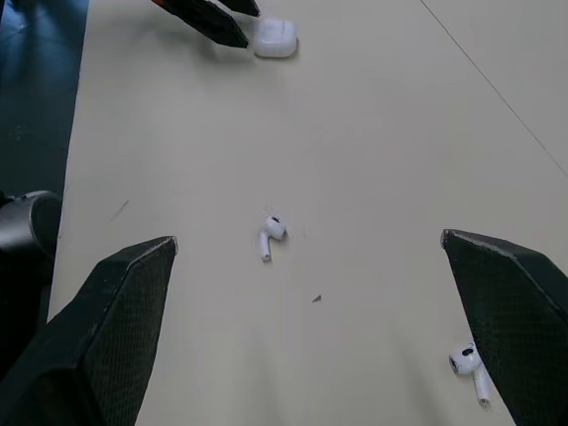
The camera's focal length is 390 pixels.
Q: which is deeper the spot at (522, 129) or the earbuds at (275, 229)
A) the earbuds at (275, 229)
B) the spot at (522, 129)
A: B) the spot at (522, 129)
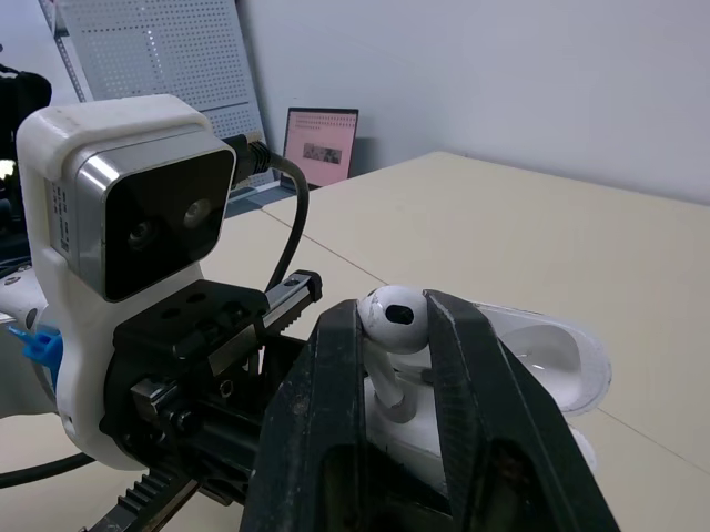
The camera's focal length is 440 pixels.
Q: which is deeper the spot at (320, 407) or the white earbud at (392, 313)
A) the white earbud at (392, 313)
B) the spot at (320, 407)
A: A) the white earbud at (392, 313)
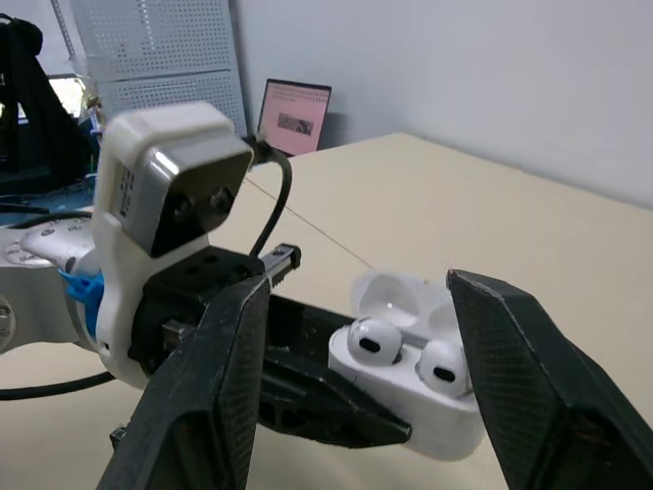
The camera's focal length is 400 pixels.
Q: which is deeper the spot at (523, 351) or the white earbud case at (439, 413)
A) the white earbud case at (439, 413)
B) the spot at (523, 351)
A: A) the white earbud case at (439, 413)
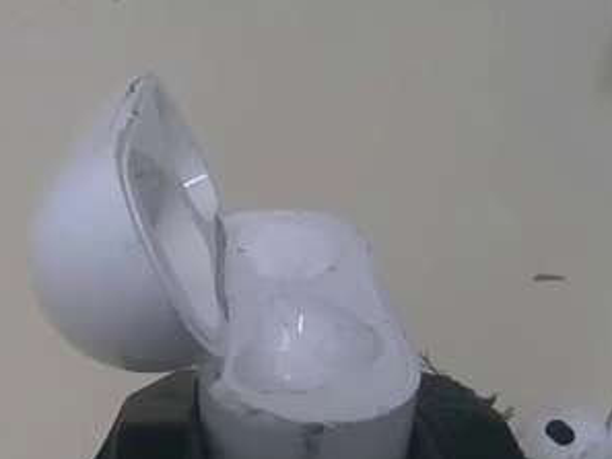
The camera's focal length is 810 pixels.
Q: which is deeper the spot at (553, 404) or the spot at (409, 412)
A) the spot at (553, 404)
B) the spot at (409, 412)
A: A) the spot at (553, 404)
